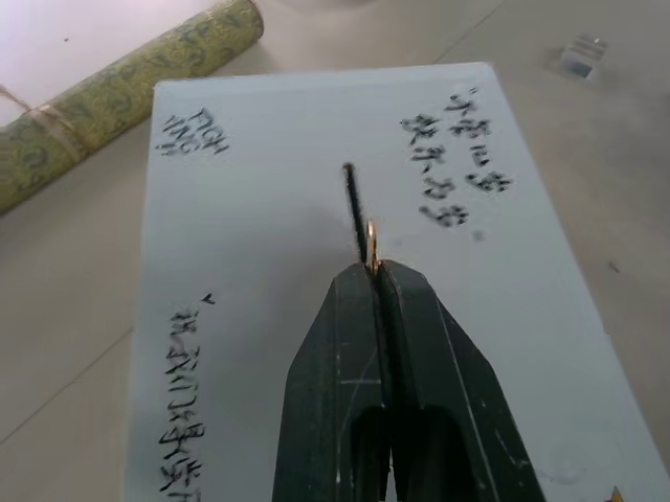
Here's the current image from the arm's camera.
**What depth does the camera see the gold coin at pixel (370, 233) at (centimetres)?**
I'd estimate 11.0 cm.

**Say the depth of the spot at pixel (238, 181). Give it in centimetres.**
Around 13.0 cm.

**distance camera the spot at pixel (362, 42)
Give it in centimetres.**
Its depth is about 37.4 cm.

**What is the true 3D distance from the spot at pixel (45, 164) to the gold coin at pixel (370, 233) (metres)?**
I get 0.274 m.

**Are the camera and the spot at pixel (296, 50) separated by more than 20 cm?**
yes

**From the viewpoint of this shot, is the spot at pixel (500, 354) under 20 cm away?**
yes

